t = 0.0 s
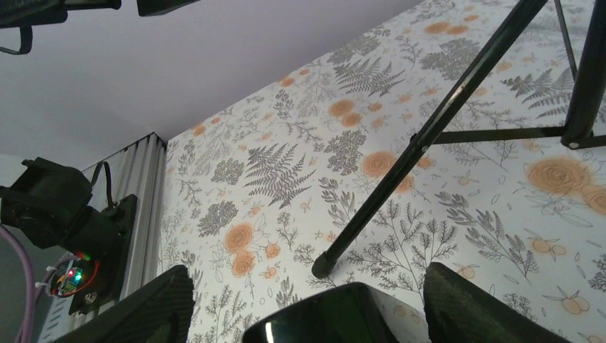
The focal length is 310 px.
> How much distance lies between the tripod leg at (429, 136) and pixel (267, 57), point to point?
52.2 centimeters
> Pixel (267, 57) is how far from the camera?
66.0 centimeters
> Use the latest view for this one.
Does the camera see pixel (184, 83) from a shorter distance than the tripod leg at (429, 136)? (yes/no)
no
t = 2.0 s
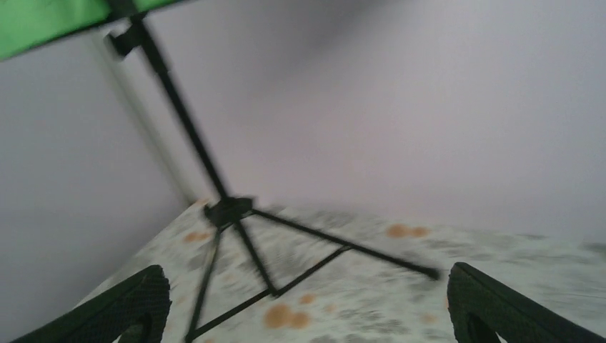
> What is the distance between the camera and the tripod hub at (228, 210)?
40.0 centimeters
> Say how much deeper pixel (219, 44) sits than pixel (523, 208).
9.9 centimeters
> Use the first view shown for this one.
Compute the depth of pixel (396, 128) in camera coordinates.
40.6 centimeters
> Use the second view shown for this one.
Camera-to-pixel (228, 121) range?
68.3 centimeters
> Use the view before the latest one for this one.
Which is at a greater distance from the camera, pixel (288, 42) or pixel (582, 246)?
pixel (288, 42)
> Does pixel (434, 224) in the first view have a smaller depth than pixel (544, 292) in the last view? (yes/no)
yes
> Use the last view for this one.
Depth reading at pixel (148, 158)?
84.5 centimeters
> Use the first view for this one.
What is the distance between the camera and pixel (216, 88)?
67.0 centimeters
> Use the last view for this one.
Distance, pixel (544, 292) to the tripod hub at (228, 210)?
43.5 centimeters
